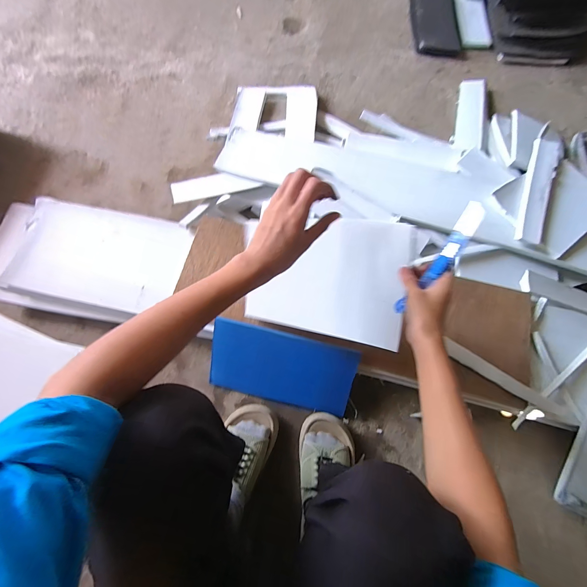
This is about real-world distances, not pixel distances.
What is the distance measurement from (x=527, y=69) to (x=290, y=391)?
46.77 inches

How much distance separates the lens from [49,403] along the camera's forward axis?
21.6 cm

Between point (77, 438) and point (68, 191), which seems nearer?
point (77, 438)

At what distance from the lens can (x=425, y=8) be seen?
98.8 cm

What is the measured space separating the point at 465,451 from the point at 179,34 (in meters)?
1.39

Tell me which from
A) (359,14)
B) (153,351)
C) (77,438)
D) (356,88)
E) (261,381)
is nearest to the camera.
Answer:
(77,438)

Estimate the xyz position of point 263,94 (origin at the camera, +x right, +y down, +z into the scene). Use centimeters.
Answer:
(-8.8, -58.6, 87.9)

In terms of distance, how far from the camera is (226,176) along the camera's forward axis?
738mm

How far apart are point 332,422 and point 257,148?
67.2 centimetres

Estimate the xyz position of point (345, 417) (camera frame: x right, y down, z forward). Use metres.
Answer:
(0.105, 0.251, 0.607)

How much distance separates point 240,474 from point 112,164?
0.85 metres

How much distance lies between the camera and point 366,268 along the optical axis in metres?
0.46

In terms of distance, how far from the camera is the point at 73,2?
106.8 cm

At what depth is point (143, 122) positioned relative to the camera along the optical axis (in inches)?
35.21

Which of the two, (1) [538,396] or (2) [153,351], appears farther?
(1) [538,396]

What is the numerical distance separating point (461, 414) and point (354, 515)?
16.6 centimetres

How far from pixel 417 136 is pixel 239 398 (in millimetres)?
791

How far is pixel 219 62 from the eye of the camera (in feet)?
3.16

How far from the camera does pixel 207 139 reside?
0.85 meters

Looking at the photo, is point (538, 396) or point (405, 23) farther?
point (405, 23)

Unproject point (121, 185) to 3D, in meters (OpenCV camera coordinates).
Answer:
(-0.467, -0.293, 0.814)

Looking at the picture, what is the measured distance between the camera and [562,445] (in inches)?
21.69

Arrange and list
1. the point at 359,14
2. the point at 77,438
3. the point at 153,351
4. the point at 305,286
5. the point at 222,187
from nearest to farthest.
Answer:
the point at 77,438
the point at 153,351
the point at 305,286
the point at 222,187
the point at 359,14
